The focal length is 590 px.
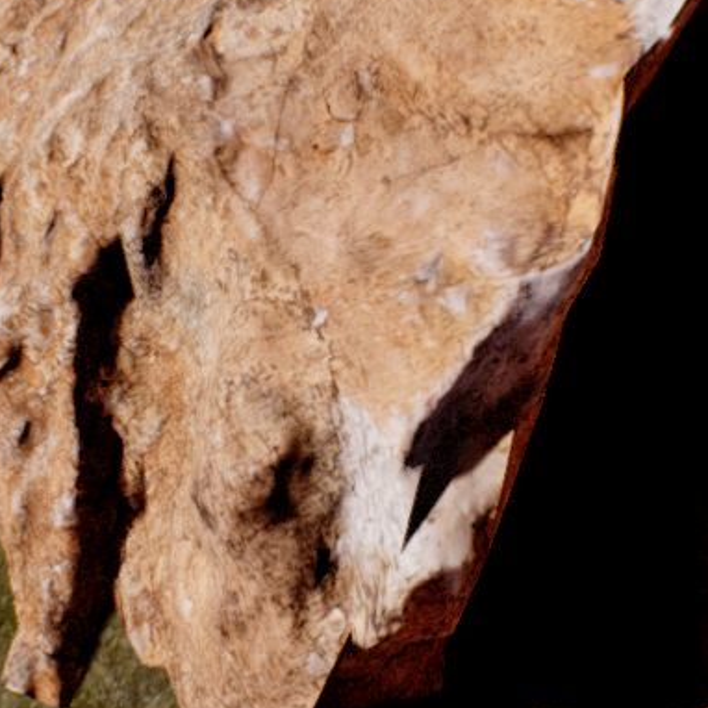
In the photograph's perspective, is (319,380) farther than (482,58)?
No

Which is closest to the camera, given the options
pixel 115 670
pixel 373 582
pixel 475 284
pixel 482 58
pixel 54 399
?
pixel 373 582

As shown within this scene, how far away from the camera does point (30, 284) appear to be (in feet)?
58.7

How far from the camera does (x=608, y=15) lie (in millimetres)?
13769

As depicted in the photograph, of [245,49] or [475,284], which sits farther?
[245,49]

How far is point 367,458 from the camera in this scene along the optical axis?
12098mm

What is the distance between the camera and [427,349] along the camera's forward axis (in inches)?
479

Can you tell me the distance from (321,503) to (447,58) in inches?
459

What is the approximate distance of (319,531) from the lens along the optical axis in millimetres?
12622

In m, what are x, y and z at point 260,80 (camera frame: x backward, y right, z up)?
(-17.40, -2.77, 8.01)

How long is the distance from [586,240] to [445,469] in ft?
18.0

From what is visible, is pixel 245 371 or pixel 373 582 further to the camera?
pixel 245 371

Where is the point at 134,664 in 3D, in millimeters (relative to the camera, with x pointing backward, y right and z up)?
(-16159, -6087, -8584)

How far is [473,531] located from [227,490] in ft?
17.5

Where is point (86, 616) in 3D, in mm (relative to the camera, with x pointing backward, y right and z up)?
(-16517, -7594, -7427)

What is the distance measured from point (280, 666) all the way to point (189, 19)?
64.0ft

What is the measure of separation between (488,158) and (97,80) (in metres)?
13.1

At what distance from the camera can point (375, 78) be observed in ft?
54.0

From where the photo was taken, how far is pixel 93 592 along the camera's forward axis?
16.6 meters

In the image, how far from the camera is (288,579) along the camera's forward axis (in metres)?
12.7

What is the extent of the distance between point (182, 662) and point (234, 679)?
2.36 metres

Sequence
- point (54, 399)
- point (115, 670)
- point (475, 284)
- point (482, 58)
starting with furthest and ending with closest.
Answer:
point (54, 399)
point (115, 670)
point (482, 58)
point (475, 284)

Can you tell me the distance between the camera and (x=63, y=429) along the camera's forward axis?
16.8 m
